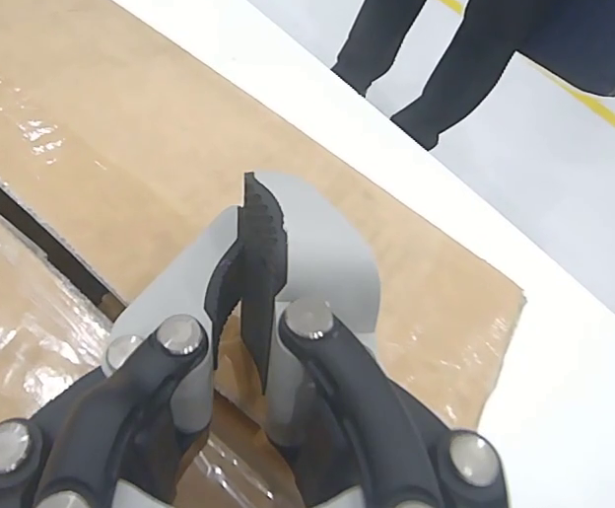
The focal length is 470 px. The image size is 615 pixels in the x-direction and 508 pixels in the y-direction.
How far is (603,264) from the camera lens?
1402 millimetres

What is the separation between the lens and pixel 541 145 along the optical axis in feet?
5.288

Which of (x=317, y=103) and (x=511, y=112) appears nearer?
(x=317, y=103)

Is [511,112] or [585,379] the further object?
[511,112]

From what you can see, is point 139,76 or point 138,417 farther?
point 139,76

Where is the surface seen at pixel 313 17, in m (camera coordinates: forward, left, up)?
(1.621, -0.017, 0.838)

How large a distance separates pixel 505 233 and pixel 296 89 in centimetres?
24.5

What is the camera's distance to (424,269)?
0.605ft

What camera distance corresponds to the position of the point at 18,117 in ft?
0.517

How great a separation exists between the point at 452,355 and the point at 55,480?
0.442 ft

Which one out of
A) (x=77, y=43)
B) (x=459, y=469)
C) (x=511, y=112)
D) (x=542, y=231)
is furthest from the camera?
(x=511, y=112)

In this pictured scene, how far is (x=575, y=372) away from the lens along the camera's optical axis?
1.297ft

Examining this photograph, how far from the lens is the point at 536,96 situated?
1.767m

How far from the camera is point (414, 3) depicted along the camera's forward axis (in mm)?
1093

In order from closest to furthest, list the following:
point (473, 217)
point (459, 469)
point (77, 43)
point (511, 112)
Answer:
point (459, 469), point (77, 43), point (473, 217), point (511, 112)

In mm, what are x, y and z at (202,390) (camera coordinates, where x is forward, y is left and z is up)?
(89, 20, -25)

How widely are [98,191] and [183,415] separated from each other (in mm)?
95

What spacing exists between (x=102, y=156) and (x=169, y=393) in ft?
0.367

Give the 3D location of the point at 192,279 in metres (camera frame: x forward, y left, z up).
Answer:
(0.101, 0.025, -0.006)

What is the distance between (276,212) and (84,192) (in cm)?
8.2

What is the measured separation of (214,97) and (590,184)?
1680mm

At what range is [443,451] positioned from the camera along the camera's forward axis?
7.6 centimetres

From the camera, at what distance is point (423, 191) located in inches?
17.71
